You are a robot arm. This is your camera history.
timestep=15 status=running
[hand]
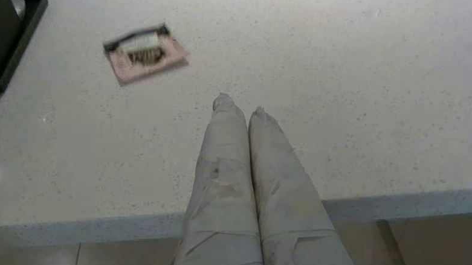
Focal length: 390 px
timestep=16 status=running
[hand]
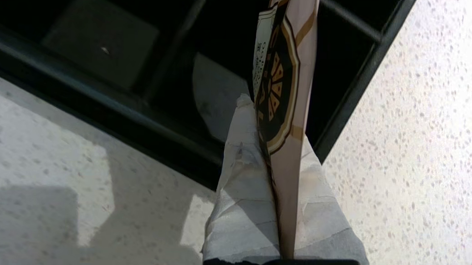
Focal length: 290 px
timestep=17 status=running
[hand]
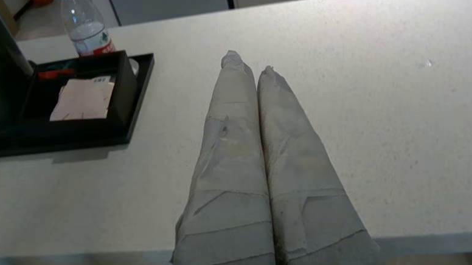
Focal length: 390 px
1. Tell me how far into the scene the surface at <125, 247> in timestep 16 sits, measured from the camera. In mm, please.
181 mm
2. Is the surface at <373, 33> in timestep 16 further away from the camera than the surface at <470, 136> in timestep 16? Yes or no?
No
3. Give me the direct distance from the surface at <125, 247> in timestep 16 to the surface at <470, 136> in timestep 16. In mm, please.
277 mm
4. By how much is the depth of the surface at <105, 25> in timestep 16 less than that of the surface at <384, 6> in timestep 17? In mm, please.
600 mm
